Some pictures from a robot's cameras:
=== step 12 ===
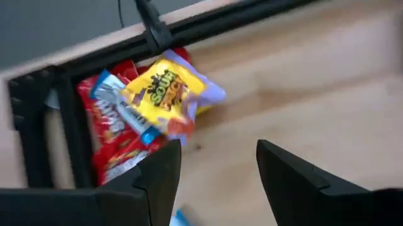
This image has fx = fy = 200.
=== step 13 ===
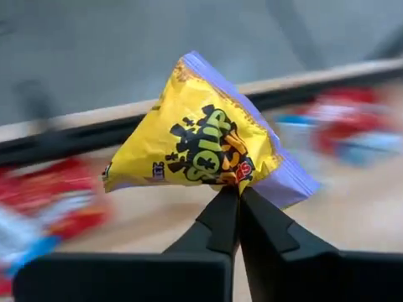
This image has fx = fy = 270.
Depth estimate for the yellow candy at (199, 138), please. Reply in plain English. Looking through the camera, the yellow candy at (199, 138) is about 96 millimeters away.
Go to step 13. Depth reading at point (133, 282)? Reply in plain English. The depth of point (133, 282) is 35 millimeters.
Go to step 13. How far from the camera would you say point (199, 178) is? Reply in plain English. In camera coordinates, point (199, 178) has a depth of 98 millimeters.
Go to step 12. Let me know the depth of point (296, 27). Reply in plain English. Seen from the camera, point (296, 27) lies at a depth of 215 millimeters.
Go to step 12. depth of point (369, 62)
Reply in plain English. Point (369, 62) appears at a camera distance of 202 millimeters.
